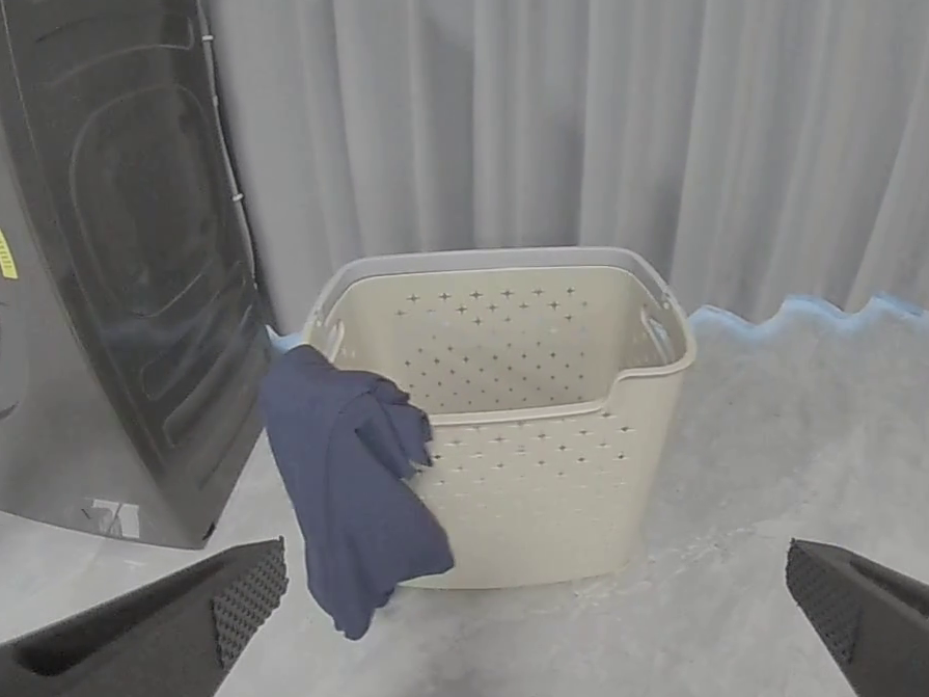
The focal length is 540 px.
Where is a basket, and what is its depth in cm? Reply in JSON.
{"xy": [545, 362], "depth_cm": 74.4}
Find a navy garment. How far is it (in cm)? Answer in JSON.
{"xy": [351, 439], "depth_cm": 41.4}
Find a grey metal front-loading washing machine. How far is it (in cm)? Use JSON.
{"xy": [47, 162], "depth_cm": 40.6}
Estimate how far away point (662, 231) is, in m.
1.025
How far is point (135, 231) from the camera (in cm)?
55.0
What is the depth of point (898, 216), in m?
1.006
